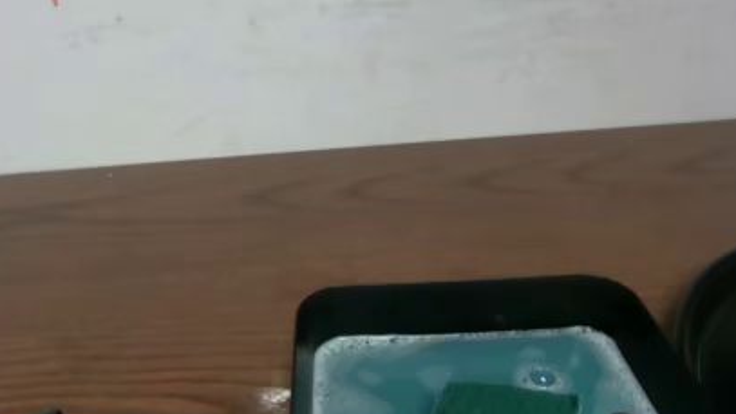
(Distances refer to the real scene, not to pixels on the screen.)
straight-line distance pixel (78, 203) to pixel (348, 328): 31.8cm
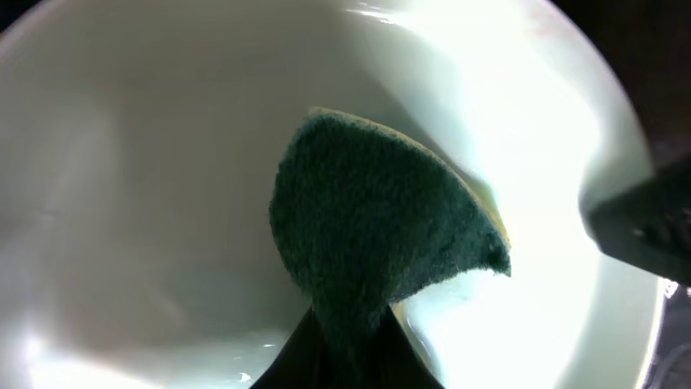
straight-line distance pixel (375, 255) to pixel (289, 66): 5.1cm
